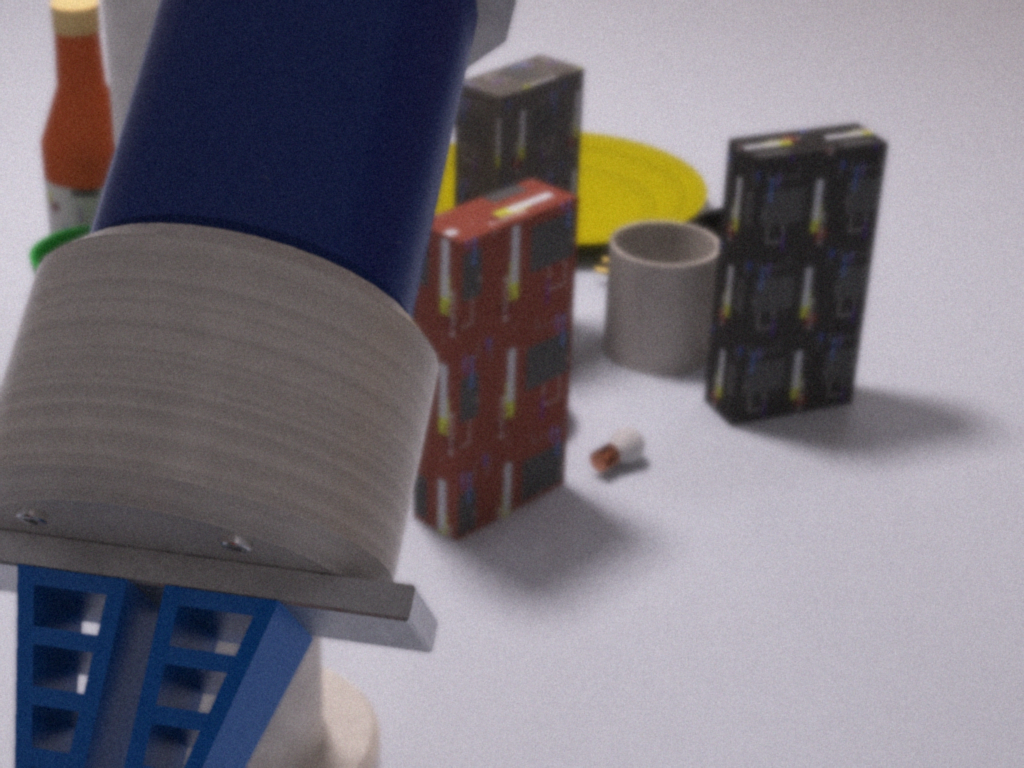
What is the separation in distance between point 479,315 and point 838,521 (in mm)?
259

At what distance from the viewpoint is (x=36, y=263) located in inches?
44.10

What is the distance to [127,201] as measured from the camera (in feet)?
0.96

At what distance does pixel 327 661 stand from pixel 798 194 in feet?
1.34

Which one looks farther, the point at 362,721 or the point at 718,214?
the point at 718,214

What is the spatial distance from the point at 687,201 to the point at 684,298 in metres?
0.27

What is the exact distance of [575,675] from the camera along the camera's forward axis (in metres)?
0.91

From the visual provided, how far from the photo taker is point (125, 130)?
30.7 centimetres

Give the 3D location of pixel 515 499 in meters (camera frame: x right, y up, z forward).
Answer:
(0.002, -0.068, 1.045)

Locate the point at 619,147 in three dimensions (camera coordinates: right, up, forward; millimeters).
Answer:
(93, 204, 1526)

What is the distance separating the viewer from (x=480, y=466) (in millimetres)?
1008

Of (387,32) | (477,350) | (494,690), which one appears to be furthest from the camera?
(477,350)

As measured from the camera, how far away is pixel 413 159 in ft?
1.01

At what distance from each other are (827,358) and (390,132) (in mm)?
877

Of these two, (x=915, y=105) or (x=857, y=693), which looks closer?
(x=857, y=693)

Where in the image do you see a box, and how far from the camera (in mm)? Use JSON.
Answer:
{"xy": [793, 270], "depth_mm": 1105}

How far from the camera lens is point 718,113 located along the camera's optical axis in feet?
5.46

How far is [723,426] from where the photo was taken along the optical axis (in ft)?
3.76
